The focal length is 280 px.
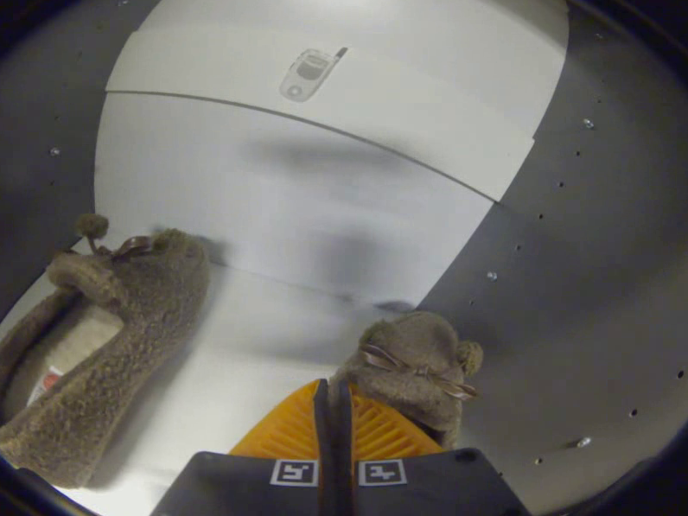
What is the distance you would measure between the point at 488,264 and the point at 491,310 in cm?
4.3

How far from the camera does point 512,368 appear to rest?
139mm

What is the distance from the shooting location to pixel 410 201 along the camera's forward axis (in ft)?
0.694

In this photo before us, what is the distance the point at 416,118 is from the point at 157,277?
0.200 m

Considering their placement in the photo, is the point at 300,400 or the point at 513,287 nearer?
the point at 300,400

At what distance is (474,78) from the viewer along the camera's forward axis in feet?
0.501

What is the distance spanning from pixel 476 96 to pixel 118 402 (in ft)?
0.996

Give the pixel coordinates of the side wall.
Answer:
(608, 279)

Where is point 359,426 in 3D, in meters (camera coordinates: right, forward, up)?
(0.007, 0.093, -0.076)

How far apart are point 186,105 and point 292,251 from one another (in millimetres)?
164

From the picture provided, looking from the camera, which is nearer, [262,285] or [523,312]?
[523,312]

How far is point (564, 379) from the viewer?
10.0cm

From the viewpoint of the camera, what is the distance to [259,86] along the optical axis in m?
0.154

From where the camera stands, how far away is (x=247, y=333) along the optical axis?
0.624 feet

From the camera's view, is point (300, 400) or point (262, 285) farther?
point (262, 285)

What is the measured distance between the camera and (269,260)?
0.780ft

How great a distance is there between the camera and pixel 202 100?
155mm

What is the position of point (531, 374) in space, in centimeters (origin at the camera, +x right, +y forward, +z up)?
(10.9, 12.3, -7.5)
